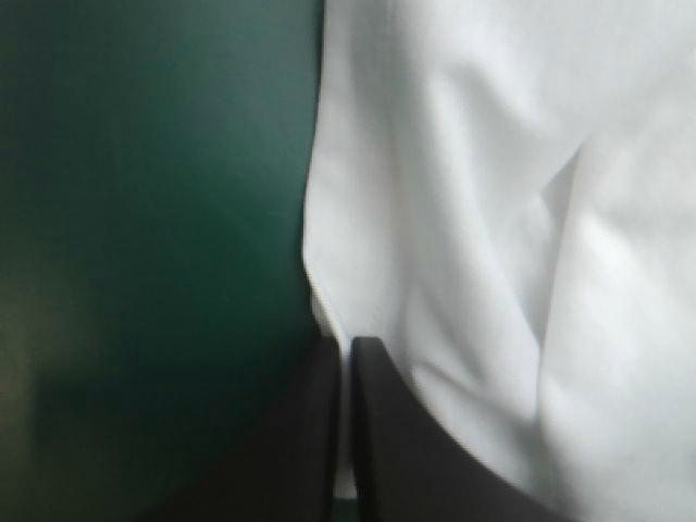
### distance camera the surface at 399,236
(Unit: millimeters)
I'd say 116 mm.

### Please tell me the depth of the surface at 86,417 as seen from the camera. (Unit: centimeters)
About 10.9 cm from the camera.

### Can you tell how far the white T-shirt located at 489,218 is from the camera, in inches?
I'd say 4.5 in.

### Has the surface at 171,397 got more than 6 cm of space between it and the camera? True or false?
true

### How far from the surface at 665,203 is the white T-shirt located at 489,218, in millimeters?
approx 40 mm

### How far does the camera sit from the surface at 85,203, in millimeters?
The depth is 106 mm.

